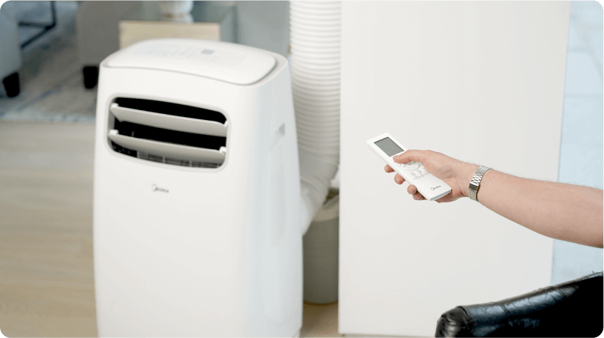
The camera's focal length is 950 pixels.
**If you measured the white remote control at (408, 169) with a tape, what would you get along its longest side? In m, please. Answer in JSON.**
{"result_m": 0.17}

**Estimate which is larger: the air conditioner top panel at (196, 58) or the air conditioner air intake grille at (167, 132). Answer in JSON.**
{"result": "air conditioner top panel"}

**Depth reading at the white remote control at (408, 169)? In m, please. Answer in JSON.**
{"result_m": 1.74}

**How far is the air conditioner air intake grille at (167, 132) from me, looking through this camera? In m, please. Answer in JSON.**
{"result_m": 1.95}

